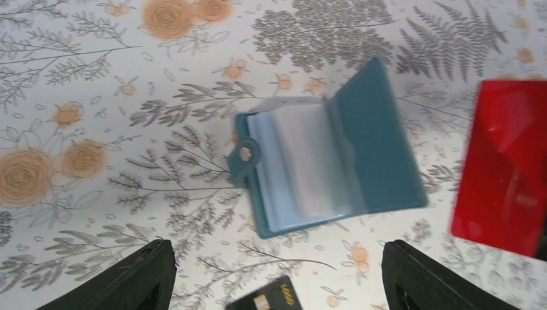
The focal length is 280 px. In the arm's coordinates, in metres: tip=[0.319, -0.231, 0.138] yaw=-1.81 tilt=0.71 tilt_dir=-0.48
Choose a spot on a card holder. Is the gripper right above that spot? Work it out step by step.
Card holder: at (358, 180)
Spot straight below the gripper: (247, 239)
Gap right in the image: about 0.088 m
Gap up in the image: about 0.045 m
Image right, in the arm's axes = (cos(yaw), sin(yaw)) = (cos(-1.81), sin(-1.81)) = (-0.237, -0.972)
Image up, in the arm's axes = (-sin(yaw), cos(yaw)) = (0.972, -0.237)
Move = gap right * image right + gap up * image up = 0.088 * (-0.237, -0.972) + 0.045 * (0.972, -0.237) = (0.023, -0.096) m
Target = tip + move = (0.319, -0.231) + (0.023, -0.096) = (0.342, -0.327) m
Length of the move = sqrt(0.023^2 + (-0.096)^2) = 0.099 m
Lined up (within 0.02 m)? 0.099 >= 0.02, so no
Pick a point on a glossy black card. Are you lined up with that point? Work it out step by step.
Glossy black card: at (274, 297)
Spot straight below the gripper: (247, 239)
Gap right in the image: about 0.022 m
Gap up in the image: about -0.043 m
Image right, in the arm's axes = (cos(yaw), sin(yaw)) = (cos(-1.81), sin(-1.81)) = (-0.237, -0.972)
Image up, in the arm's axes = (-sin(yaw), cos(yaw)) = (0.972, -0.237)
Move = gap right * image right + gap up * image up = 0.022 * (-0.237, -0.972) + (-0.043) * (0.972, -0.237) = (-0.047, -0.011) m
Target = tip + move = (0.319, -0.231) + (-0.047, -0.011) = (0.272, -0.242) m
Length of the move = sqrt((-0.047)^2 + (-0.011)^2) = 0.048 m
Lined up (within 0.02 m)? 0.048 >= 0.02, so no
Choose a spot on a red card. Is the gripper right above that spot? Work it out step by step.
Red card: at (498, 219)
Spot straight below the gripper: (247, 239)
Gap right in the image: about 0.119 m
Gap up in the image: about 0.011 m
Image right, in the arm's axes = (cos(yaw), sin(yaw)) = (cos(-1.81), sin(-1.81)) = (-0.237, -0.972)
Image up, in the arm's axes = (-sin(yaw), cos(yaw)) = (0.972, -0.237)
Move = gap right * image right + gap up * image up = 0.119 * (-0.237, -0.972) + 0.011 * (0.972, -0.237) = (-0.018, -0.118) m
Target = tip + move = (0.319, -0.231) + (-0.018, -0.118) = (0.301, -0.349) m
Length of the move = sqrt((-0.018)^2 + (-0.118)^2) = 0.119 m
Lined up (within 0.02 m)? 0.119 >= 0.02, so no
